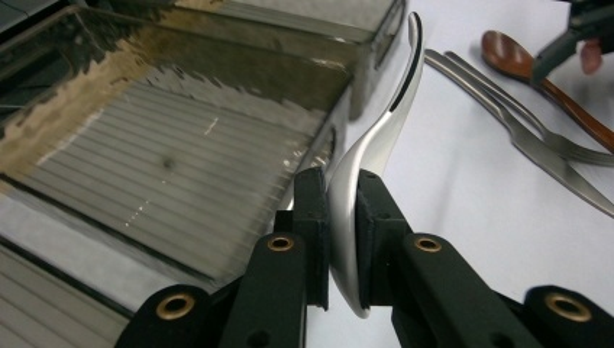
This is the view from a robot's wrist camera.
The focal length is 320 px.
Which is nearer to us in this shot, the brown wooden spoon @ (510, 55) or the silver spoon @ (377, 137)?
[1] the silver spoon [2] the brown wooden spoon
1
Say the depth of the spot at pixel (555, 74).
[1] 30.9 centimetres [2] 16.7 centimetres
1
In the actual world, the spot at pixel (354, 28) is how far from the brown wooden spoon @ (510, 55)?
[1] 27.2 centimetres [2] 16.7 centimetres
2
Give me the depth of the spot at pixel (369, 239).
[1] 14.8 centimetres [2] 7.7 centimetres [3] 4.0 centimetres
2
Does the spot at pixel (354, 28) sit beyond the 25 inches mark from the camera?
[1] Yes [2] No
2
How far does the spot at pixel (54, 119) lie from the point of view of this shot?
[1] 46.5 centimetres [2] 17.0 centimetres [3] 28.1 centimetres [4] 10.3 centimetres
3
